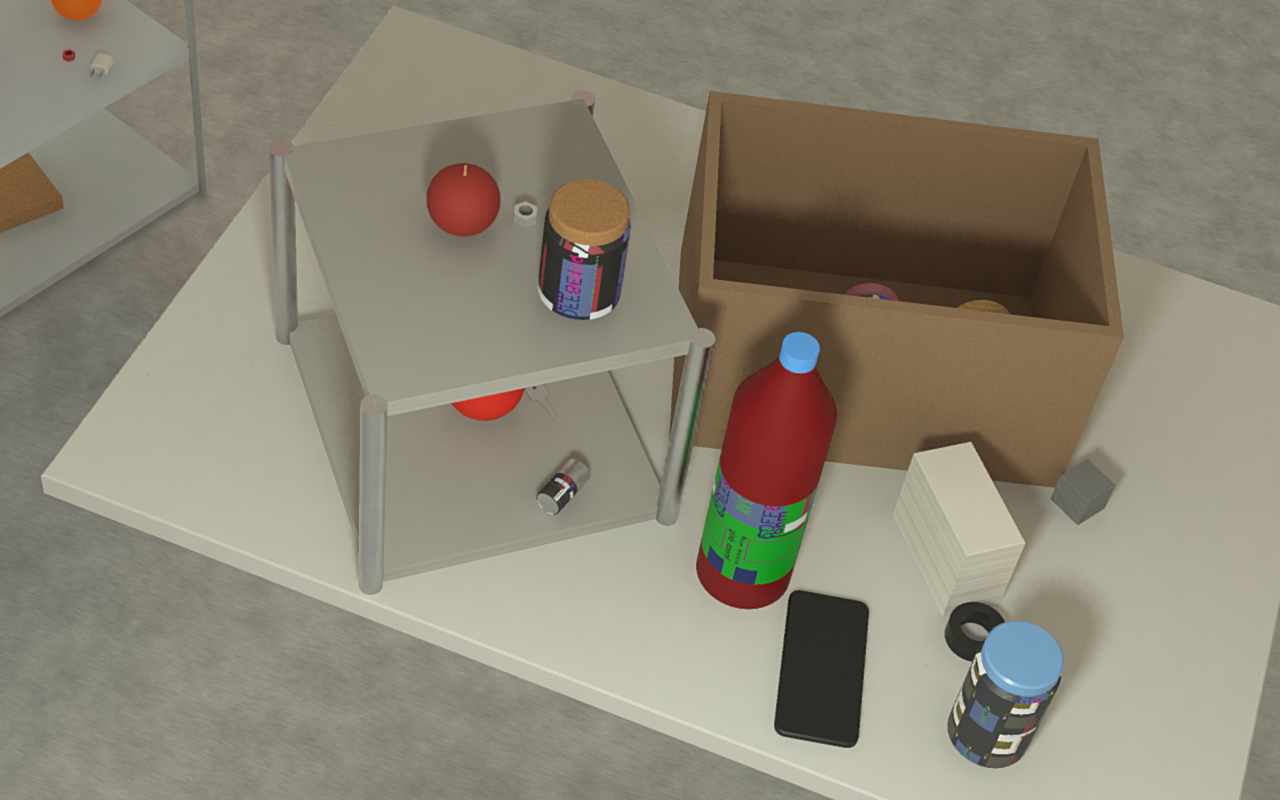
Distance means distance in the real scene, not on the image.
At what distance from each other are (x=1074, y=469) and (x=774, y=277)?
375mm

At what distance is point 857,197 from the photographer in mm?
2046

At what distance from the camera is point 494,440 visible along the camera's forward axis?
192.2 cm

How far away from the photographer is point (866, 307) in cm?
180.5

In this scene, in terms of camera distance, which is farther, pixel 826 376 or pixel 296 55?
pixel 296 55

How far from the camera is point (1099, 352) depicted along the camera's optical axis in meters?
1.833

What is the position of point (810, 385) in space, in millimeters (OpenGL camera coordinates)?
(138, 12, -1659)

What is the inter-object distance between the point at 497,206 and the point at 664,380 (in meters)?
0.344

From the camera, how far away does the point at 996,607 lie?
188.4 cm

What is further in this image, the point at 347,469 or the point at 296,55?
the point at 296,55

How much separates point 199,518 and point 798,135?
67.5 cm

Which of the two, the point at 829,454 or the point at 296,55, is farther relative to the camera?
the point at 296,55

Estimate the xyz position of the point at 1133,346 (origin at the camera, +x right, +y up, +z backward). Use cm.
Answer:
(51.0, 5.5, -211.7)

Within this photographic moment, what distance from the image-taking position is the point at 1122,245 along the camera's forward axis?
130.92 inches

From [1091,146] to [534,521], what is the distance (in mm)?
648

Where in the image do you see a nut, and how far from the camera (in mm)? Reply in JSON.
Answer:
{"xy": [525, 210], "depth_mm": 1785}

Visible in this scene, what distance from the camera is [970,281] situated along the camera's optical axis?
2128 mm

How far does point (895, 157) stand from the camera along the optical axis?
200.2 cm
